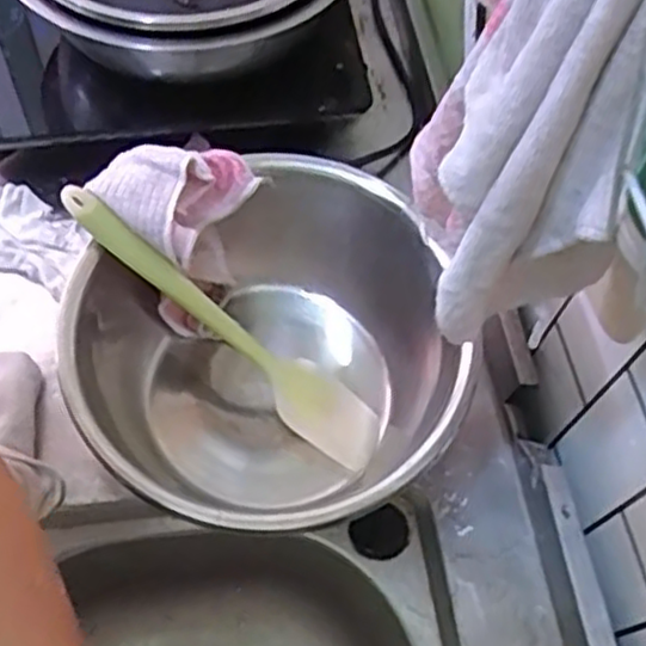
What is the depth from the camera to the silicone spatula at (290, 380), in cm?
55.1
